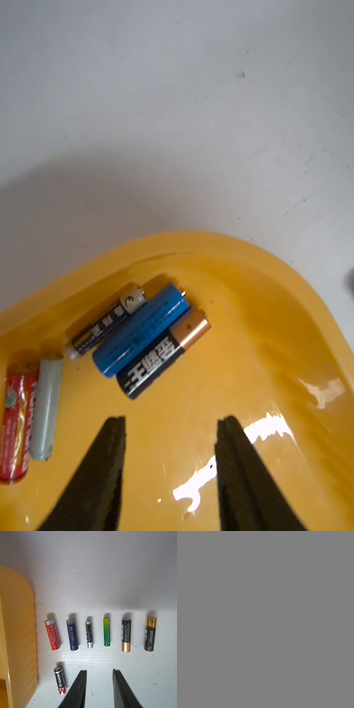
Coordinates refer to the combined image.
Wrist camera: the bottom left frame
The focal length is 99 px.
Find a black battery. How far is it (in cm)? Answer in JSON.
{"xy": [60, 681], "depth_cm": 17.4}
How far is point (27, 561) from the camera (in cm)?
14.9
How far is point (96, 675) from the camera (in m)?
0.18
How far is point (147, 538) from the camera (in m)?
0.13
